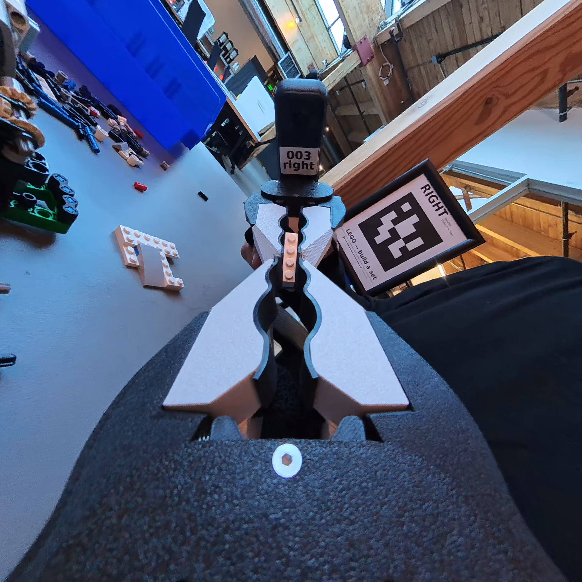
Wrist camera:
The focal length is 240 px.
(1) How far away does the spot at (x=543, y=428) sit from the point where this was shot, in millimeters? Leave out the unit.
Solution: 155
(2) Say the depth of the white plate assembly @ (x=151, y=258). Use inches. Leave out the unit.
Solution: 7.2
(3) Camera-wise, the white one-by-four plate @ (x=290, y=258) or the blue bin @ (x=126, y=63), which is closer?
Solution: white one-by-four plate
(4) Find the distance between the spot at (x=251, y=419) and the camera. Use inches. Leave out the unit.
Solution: 7.2
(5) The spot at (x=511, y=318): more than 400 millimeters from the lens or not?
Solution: No
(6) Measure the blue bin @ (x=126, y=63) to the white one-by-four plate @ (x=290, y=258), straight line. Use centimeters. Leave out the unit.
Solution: 33.9
